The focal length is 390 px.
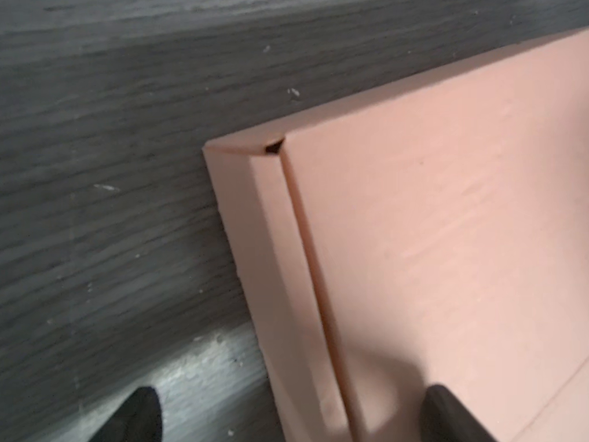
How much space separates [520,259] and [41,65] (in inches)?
5.40

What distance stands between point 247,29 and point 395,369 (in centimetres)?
9.5

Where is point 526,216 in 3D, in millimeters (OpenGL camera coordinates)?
(69, 2, -117)

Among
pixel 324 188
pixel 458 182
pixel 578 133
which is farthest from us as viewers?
pixel 578 133

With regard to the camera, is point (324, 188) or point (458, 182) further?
point (458, 182)

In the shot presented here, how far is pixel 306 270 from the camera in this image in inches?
3.27

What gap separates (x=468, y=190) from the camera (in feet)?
0.341

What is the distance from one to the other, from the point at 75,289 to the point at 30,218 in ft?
0.066

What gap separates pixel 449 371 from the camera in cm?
10.6

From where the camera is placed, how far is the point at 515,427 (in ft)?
0.399

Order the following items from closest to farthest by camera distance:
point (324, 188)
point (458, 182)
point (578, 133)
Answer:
point (324, 188) < point (458, 182) < point (578, 133)

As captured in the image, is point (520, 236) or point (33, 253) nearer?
point (33, 253)

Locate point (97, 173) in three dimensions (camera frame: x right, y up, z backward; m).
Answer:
(-0.051, 0.012, -0.098)

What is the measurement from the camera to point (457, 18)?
0.500 feet

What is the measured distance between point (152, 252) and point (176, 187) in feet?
0.059

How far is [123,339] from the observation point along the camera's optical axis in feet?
0.357

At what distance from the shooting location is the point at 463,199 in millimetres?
103

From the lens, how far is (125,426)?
0.082 metres

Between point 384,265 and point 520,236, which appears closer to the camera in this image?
point 384,265

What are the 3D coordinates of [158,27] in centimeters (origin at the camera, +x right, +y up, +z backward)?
(-3.6, 4.8, -9.9)

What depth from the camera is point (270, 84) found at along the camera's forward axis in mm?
118

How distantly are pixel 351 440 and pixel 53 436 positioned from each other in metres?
0.077

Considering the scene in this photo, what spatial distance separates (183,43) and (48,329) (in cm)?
7.8
